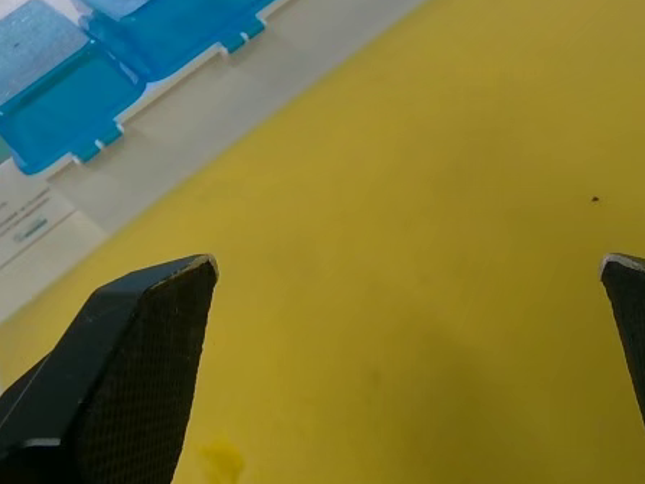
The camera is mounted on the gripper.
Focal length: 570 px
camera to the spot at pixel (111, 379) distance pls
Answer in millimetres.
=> 64 mm.
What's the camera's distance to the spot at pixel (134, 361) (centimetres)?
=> 7.0 cm.
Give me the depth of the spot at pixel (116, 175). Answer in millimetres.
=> 358 mm.
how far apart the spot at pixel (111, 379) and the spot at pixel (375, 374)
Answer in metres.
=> 0.129 m.
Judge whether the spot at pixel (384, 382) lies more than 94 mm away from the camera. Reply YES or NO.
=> YES.
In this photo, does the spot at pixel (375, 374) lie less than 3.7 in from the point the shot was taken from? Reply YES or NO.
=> NO.
